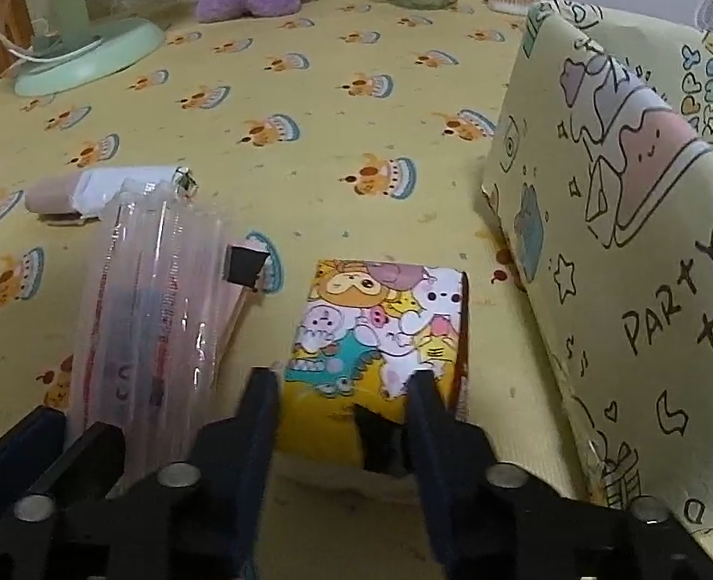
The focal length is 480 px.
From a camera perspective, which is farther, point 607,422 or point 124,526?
point 607,422

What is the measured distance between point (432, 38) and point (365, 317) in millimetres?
357

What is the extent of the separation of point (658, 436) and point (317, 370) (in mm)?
80

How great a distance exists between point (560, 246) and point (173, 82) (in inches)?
12.89

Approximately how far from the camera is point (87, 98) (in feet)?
1.100

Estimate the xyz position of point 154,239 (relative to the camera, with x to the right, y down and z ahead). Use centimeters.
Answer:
(-6.1, -1.5, 13.7)

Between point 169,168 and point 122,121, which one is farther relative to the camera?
point 122,121

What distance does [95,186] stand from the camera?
0.212m

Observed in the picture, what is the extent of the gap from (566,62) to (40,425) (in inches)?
7.06

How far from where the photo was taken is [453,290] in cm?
12.8

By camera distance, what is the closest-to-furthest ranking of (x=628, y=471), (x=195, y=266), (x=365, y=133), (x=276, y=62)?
(x=628, y=471), (x=195, y=266), (x=365, y=133), (x=276, y=62)

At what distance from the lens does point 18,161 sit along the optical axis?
270 millimetres

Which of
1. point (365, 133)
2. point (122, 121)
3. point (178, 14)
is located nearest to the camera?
point (365, 133)

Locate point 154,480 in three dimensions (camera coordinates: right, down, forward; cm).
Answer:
(-3.5, 3.4, 7.5)

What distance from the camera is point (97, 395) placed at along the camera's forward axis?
0.126m

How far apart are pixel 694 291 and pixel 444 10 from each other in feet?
1.643

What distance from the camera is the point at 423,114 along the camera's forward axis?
0.281m

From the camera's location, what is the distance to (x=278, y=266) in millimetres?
193

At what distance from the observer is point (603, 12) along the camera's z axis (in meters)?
0.136

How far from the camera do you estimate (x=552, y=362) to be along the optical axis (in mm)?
146

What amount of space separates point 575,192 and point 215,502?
0.371 feet

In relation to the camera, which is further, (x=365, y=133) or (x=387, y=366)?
(x=365, y=133)

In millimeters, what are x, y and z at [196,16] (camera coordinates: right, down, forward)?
(-181, -309, 464)
